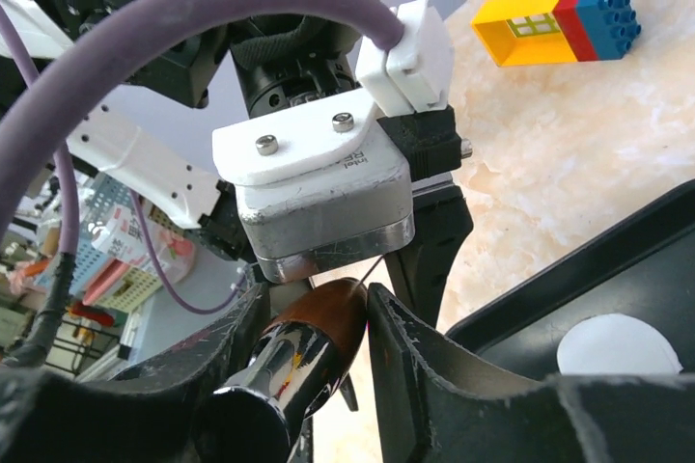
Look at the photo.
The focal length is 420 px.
What depth would a depth sensor at the camera report for the black tray at (653, 272) in millimeters? Roughly is fine.
=> 266 mm
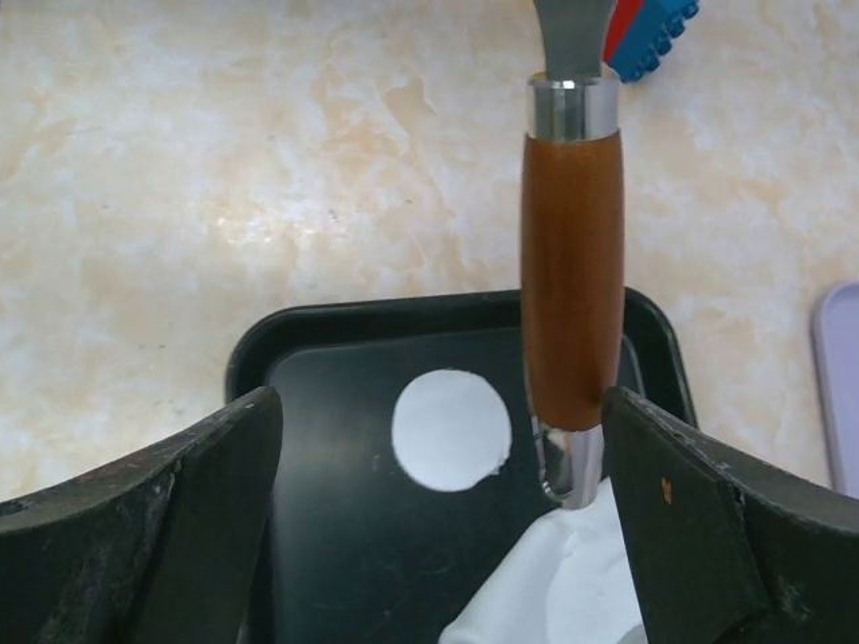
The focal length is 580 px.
What depth would a depth sensor at the camera report for the black tray at (384, 549) in millimeters? Roughly is fine.
=> 289 mm
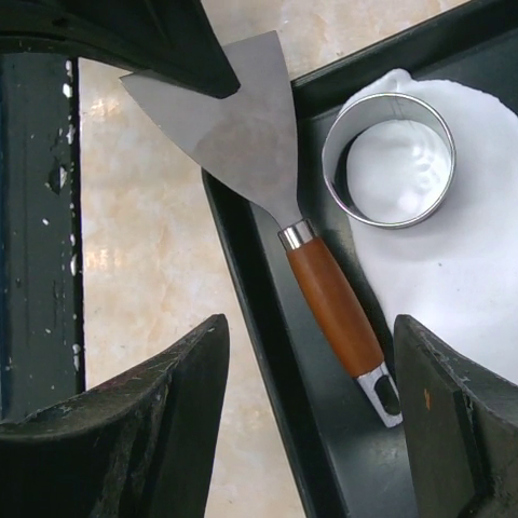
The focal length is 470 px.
What depth would a depth sensor at the camera report for the brown wooden handle at (325, 286) in millimeters? Roughly is fine.
=> 259 mm
